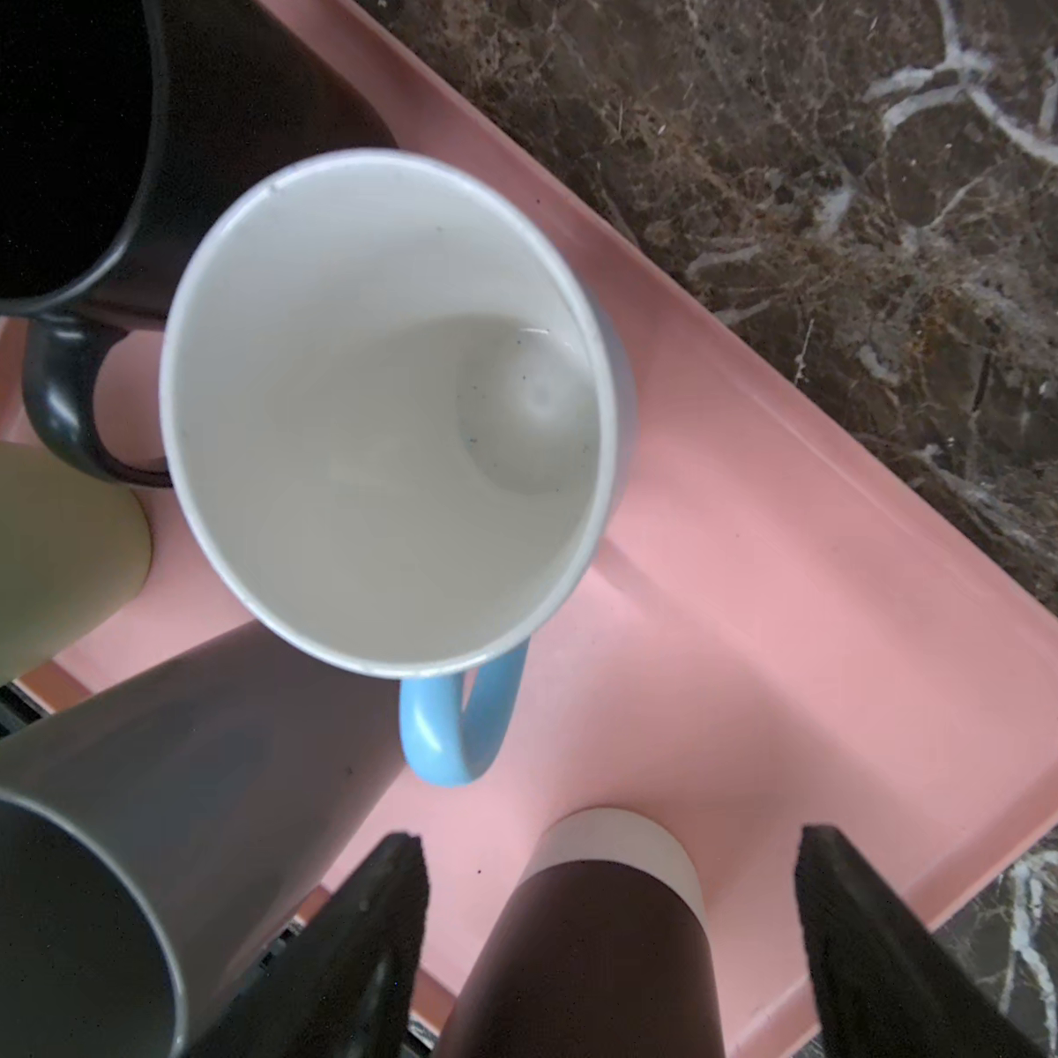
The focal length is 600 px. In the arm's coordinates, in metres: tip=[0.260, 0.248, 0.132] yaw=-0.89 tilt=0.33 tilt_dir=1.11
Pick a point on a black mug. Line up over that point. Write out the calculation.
Black mug: pixel (40, 141)
Spot straight below the gripper: (652, 619)
Gap right in the image ≈ -0.154 m
Gap up in the image ≈ 0.131 m
Image right, in the arm's axes = (cos(yaw), sin(yaw)) = (cos(-0.89), sin(-0.89)) = (0.629, -0.777)
Image up, in the arm's axes = (-sin(yaw), cos(yaw)) = (0.777, 0.629)
Move = gap right × image right + gap up × image up = -0.154 × (0.629, -0.777) + 0.131 × (0.777, 0.629) = (0.005, 0.202) m
New position = tip + move = (0.260, 0.248) + (0.005, 0.202) = (0.265, 0.450) m
Distance to move = √(0.005² + 0.202²) = 0.202 m
Lined up already (within 0.02 m)? 0.202 ≥ 0.02, so no
